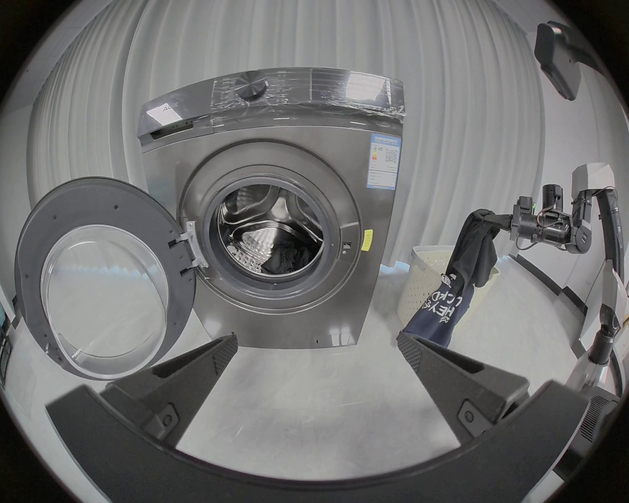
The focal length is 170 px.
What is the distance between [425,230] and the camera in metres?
0.96

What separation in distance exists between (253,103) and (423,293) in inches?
29.10

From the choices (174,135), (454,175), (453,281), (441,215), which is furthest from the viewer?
(441,215)

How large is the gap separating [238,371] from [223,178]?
0.63 m

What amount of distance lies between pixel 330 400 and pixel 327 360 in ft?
0.51

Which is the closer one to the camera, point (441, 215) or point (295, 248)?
point (295, 248)

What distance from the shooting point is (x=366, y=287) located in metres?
0.46

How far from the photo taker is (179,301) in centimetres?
34.5

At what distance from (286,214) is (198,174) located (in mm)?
367

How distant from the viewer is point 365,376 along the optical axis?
1.682 feet

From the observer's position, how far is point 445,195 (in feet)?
2.96

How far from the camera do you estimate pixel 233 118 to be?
24.7 centimetres

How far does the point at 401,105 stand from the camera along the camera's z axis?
240 mm

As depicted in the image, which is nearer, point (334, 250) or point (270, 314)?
point (334, 250)

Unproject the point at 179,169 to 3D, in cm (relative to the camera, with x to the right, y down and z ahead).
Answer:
(-29.2, -17.7, 28.4)

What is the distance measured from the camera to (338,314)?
20.07 inches

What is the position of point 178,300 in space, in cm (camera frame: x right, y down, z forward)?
(-33.8, 12.4, 34.4)

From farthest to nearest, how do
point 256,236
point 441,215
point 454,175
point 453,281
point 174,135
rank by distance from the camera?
point 441,215 → point 454,175 → point 256,236 → point 453,281 → point 174,135

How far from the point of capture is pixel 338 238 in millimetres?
391

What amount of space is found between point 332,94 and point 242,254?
62.9 cm

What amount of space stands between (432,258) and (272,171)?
740mm

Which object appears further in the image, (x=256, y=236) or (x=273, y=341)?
(x=256, y=236)

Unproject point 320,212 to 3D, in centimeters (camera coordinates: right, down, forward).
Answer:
(1.2, -8.2, 35.5)
